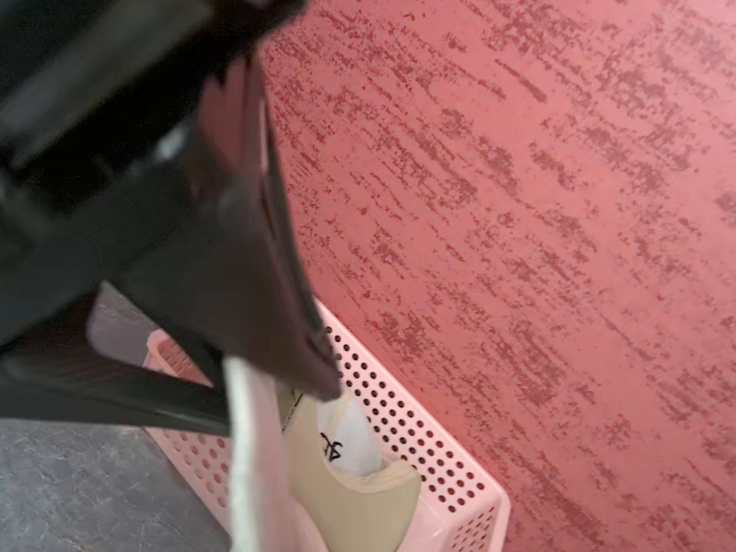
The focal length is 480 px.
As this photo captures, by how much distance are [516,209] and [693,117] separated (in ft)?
0.479

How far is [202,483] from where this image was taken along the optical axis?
0.378m

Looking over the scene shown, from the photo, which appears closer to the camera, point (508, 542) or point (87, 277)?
point (87, 277)

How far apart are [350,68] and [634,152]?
12.39 inches

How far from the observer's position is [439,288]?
1.874 ft

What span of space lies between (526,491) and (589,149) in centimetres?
32.7

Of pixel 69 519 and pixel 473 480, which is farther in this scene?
pixel 473 480

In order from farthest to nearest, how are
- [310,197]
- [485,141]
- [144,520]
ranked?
1. [310,197]
2. [485,141]
3. [144,520]

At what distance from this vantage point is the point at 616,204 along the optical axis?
48.5cm

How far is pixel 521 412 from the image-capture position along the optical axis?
53.6 centimetres

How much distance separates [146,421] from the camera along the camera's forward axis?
0.093 meters

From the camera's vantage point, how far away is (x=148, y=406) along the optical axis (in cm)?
9.0

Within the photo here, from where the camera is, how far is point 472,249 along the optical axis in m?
0.550

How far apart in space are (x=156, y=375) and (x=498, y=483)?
20.87 inches

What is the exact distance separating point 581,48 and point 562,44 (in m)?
0.017

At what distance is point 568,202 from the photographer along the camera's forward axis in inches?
19.82

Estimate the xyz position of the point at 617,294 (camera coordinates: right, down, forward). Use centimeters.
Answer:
(22.2, 2.0, 48.9)

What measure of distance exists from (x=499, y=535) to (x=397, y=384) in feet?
0.571

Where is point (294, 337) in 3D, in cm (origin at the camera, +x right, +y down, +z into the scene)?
(-1.4, 1.1, 8.9)

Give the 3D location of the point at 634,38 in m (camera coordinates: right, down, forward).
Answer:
(0.218, -0.183, 0.471)

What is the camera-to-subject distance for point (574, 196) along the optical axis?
0.501 metres

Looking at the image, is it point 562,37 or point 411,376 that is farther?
point 411,376

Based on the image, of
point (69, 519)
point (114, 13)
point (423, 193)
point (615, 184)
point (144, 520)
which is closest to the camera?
point (114, 13)
